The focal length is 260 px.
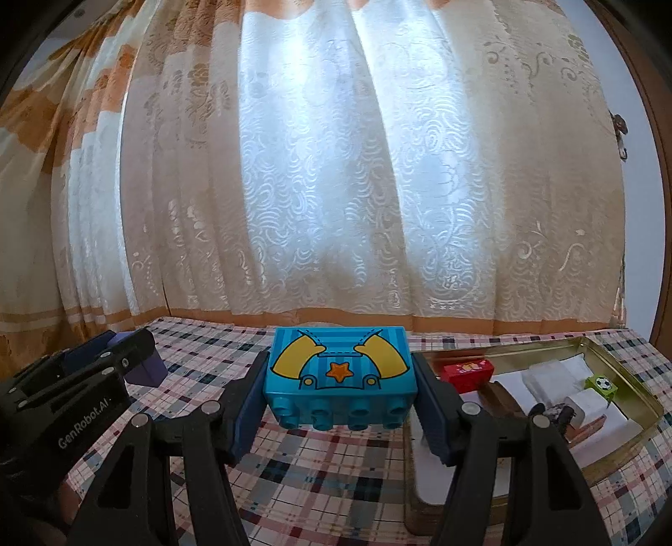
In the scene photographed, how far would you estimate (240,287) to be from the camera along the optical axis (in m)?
0.491

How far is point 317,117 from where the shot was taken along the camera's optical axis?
1.258 ft

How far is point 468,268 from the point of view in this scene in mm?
371

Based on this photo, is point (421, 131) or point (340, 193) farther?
point (340, 193)

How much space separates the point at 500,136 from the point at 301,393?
0.446m

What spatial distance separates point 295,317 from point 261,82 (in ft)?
1.530

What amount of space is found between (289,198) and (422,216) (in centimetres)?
23.1

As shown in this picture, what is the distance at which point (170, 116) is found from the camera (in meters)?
0.399

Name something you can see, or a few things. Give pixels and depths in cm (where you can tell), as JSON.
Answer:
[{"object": "blue toy brick", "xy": [341, 374], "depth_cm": 10.1}, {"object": "patterned curtain", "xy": [336, 168], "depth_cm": 39.0}, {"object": "gold tin tray", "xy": [630, 403]}, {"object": "purple block", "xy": [147, 370], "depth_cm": 13.1}, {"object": "green football block", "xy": [603, 384]}, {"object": "red block", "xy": [468, 374], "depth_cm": 24.8}]

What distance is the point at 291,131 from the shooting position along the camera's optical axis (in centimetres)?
40.6

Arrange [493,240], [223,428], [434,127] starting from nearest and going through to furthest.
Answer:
[223,428] < [434,127] < [493,240]

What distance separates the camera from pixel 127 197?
46.6 centimetres

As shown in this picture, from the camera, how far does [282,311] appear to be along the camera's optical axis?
1.599 ft

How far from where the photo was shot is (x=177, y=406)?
0.864 ft

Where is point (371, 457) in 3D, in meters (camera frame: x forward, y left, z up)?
(0.201, -0.030, -0.155)

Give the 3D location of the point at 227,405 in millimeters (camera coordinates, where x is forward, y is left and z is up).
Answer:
(74, 37, -38)

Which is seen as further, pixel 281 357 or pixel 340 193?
pixel 340 193

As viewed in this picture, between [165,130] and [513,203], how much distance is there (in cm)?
72.3
